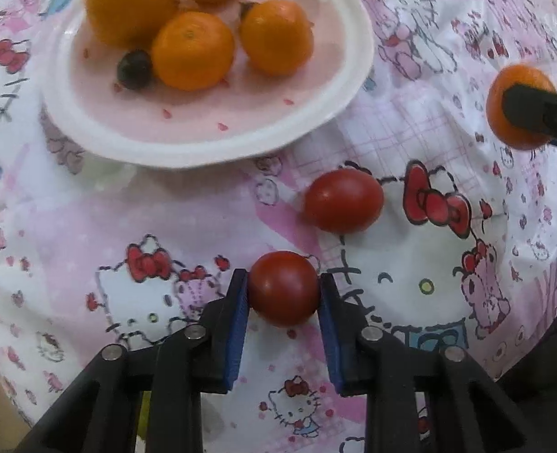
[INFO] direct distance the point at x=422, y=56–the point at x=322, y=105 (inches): 4
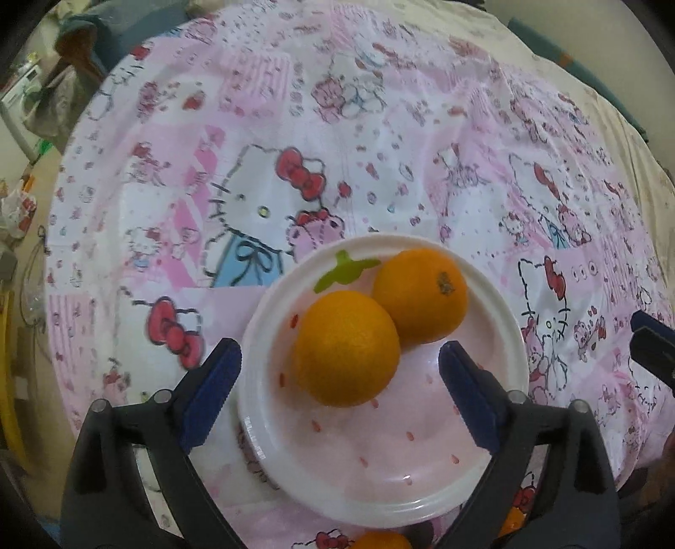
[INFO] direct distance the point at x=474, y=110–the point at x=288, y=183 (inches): 12
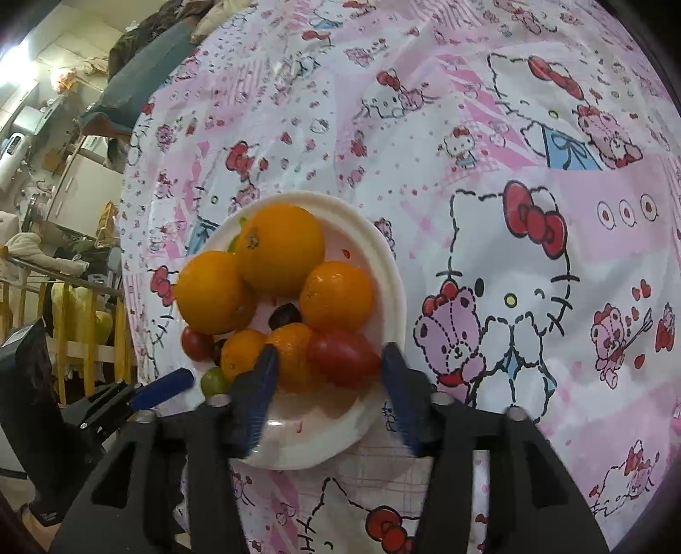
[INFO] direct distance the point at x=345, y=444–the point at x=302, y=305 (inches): 3
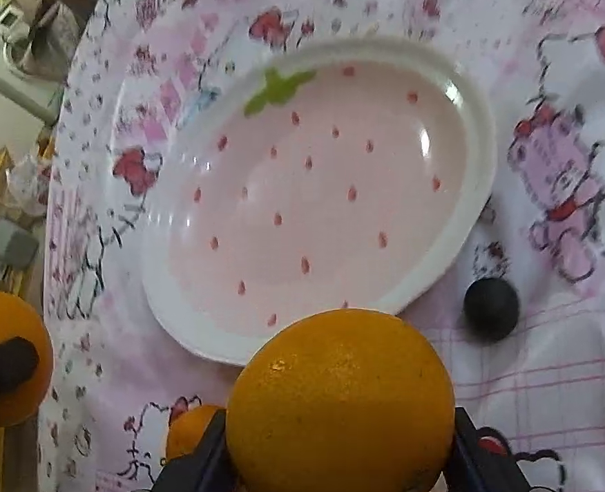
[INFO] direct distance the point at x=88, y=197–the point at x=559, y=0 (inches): 15
